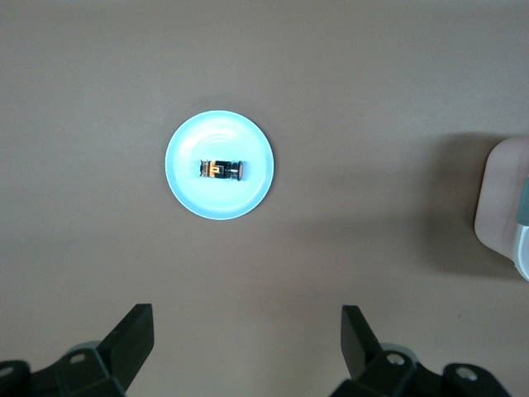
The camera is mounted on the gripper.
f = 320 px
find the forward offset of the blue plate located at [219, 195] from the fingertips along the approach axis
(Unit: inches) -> 16.0 in
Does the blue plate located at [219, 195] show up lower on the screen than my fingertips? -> no
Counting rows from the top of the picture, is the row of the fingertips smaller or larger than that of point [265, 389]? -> smaller
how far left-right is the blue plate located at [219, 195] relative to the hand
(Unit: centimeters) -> 7.4 cm left
